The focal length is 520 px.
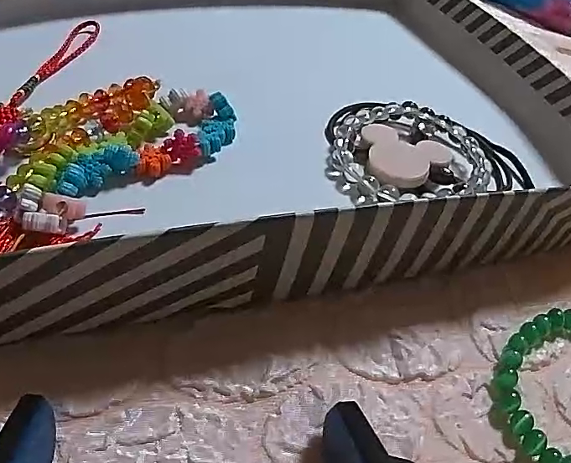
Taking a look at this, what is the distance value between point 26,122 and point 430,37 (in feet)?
0.81

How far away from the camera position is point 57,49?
0.23 meters

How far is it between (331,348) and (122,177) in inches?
3.61

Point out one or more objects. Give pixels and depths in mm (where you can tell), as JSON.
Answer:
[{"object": "striped tray", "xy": [44, 293], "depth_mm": 109}, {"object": "green bracelet", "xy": [563, 398]}]

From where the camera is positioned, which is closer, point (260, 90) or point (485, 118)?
point (260, 90)

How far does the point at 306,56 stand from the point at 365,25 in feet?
0.23

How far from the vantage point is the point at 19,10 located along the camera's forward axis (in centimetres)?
25.0

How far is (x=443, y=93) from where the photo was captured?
0.841 ft

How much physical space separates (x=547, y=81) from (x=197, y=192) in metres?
0.19

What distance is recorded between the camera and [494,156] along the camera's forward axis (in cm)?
21.6

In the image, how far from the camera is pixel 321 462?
0.12 meters

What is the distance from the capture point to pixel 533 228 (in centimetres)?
16.4

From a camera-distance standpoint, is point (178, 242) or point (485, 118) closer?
point (178, 242)

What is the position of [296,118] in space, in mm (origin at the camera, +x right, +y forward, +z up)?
(5, 215, 47)

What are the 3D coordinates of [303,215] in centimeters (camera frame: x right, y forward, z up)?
(0.4, 11.9, 0.4)

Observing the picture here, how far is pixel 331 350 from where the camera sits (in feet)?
0.46

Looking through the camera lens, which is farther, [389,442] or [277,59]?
[277,59]

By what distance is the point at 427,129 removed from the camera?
21.4cm
